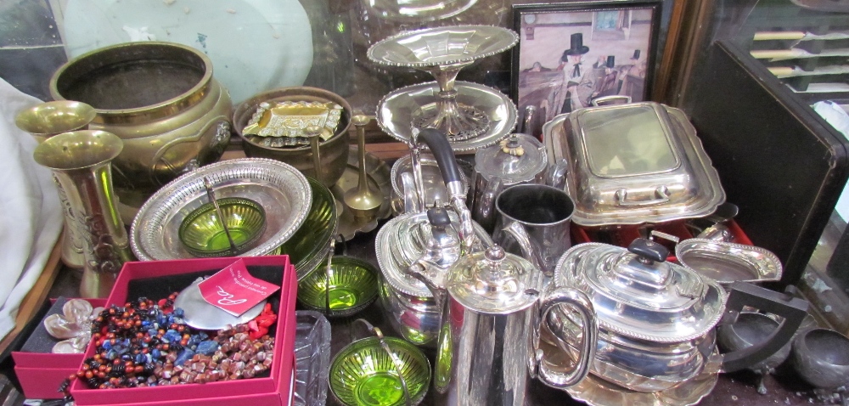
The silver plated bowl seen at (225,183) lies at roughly 881 mm from the camera.
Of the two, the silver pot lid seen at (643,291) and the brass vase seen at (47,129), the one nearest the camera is the silver pot lid.
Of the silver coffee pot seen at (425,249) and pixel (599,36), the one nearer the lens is the silver coffee pot seen at (425,249).
